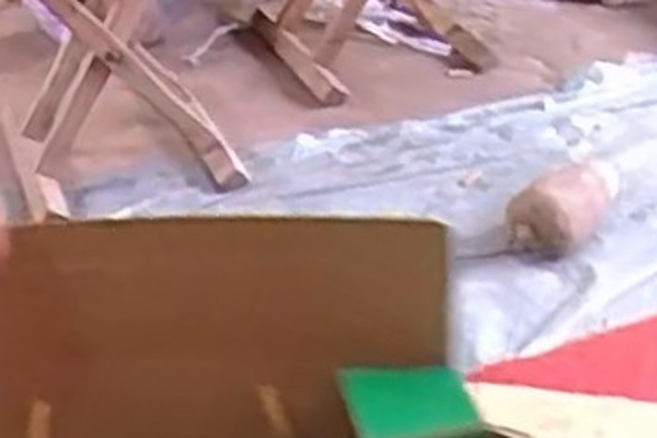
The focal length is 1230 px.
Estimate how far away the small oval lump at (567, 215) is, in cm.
127.3
